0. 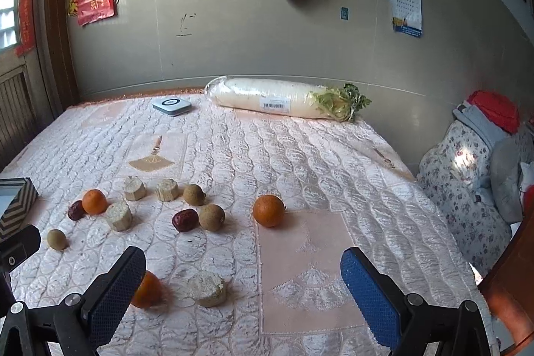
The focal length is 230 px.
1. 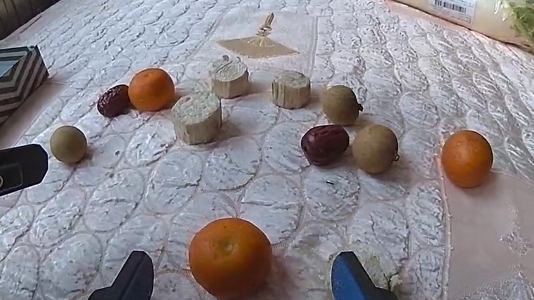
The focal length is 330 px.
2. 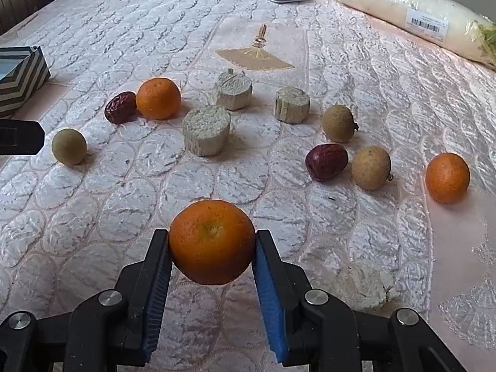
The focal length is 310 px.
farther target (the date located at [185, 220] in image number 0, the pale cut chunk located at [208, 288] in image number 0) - The date
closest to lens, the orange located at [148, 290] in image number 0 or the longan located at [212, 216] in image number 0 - The orange
